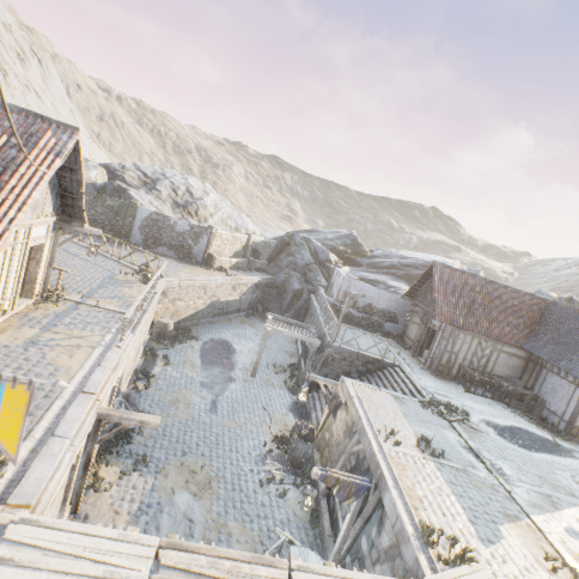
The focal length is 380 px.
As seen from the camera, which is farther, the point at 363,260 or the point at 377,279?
the point at 363,260

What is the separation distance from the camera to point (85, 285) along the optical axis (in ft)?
55.8

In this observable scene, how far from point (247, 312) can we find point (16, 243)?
73.7 feet

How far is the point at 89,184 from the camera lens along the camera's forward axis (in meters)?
30.9

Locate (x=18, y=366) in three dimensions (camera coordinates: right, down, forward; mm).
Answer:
(-6705, 1904, 9582)

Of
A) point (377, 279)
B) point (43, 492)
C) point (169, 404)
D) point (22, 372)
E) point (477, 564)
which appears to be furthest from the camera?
point (377, 279)

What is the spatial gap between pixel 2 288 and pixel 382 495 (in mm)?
11897

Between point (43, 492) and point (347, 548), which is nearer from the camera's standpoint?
point (43, 492)

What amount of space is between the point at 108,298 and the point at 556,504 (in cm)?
1763

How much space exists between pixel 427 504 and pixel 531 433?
1075 cm

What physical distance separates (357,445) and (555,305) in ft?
59.0

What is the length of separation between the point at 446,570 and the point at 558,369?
52.7 feet

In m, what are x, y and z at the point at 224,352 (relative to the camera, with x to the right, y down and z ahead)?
(-3.99, 3.84, 23.58)

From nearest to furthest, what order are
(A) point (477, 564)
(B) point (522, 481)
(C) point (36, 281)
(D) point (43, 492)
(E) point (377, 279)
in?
(D) point (43, 492) → (A) point (477, 564) → (B) point (522, 481) → (C) point (36, 281) → (E) point (377, 279)

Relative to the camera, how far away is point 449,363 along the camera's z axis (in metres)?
21.7

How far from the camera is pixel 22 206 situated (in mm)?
8912

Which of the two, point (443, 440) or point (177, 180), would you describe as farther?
point (177, 180)

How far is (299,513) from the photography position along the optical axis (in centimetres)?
1250

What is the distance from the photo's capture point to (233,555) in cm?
608

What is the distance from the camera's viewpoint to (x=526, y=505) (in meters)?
10.9

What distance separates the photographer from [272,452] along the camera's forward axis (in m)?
15.2

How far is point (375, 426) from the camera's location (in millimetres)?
12831

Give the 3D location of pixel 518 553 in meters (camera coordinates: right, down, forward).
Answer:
(5.29, 6.08, 8.82)
